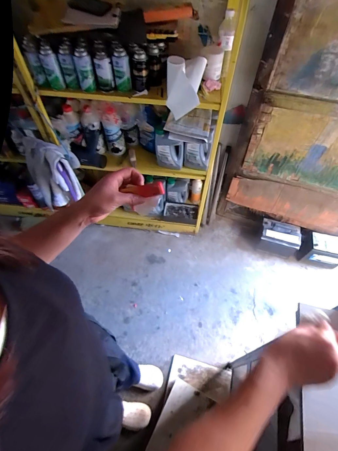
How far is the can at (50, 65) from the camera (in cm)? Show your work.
Edge pixels: (42, 40), (59, 90)
Actual size ~ 20.4 cm
Size in the image = sqrt((59 - 42)**2 + (90 - 40)**2) = 53 px
Focal length ~ 240 px
Distance from the camera = focal length * actual size / size in the image = 240 * 20.4 / 53 = 92.4 cm
